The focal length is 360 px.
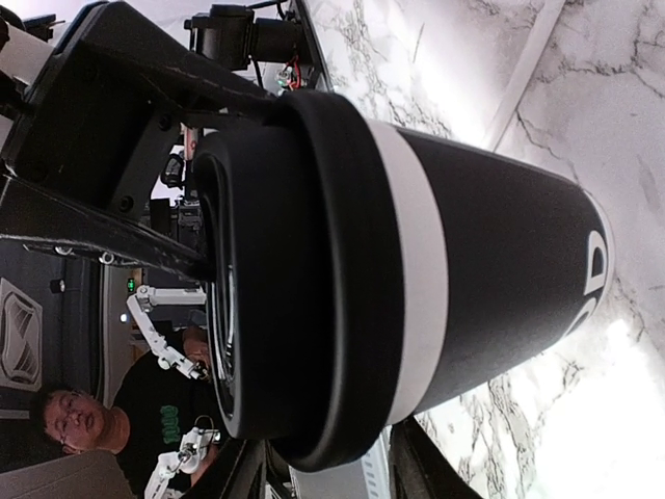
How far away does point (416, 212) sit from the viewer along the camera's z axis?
6.6 centimetres

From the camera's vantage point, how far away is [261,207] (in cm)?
6.1

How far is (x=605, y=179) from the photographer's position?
10.0 centimetres

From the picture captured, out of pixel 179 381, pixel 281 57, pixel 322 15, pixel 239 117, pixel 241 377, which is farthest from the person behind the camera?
pixel 179 381

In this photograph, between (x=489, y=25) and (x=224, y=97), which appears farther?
(x=489, y=25)

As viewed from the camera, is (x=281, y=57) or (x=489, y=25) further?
(x=281, y=57)

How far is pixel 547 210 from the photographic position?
8.7 centimetres

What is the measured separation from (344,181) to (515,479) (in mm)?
172

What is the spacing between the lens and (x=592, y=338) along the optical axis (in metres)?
0.106

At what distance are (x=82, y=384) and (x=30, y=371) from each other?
113.6cm

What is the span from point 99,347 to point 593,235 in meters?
5.614

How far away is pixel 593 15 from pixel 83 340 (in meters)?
5.359

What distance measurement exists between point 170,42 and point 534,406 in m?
0.198

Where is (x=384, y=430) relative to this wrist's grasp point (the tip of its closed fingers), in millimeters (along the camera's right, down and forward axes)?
(49, 100, 174)

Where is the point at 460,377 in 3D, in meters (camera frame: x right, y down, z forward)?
(0.032, 0.031, 0.077)

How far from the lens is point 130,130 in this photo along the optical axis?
0.130 meters

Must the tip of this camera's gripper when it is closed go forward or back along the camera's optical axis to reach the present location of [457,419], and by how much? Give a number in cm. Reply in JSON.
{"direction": "forward", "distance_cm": 8.7}

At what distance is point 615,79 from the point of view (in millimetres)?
89

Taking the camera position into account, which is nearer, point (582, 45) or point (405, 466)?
point (405, 466)

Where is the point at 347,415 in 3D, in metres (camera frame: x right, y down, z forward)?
(0.004, 0.031, 0.062)

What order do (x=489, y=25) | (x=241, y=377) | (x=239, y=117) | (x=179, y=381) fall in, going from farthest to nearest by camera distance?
(x=179, y=381), (x=489, y=25), (x=239, y=117), (x=241, y=377)

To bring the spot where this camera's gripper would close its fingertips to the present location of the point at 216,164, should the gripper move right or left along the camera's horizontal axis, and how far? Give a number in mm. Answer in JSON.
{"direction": "left", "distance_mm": 23}

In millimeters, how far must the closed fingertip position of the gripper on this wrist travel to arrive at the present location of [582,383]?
102

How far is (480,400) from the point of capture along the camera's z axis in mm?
165

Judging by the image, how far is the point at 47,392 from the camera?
30.01 inches

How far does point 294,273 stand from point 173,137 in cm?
12.2

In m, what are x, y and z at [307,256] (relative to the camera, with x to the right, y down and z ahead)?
(-0.003, 0.002, 0.062)
